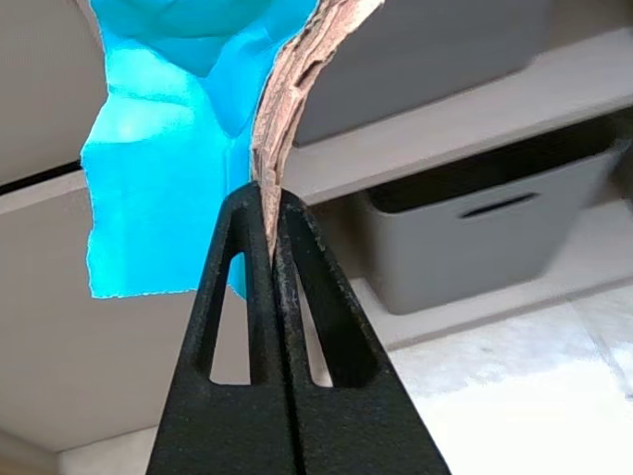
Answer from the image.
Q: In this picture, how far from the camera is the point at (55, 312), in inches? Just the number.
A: 20.6
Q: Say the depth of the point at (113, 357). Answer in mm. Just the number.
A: 636
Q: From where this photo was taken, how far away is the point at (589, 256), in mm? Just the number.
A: 909
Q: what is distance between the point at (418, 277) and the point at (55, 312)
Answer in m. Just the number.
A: 0.435
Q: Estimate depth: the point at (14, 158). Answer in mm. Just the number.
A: 381
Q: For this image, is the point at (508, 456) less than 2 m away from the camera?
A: yes
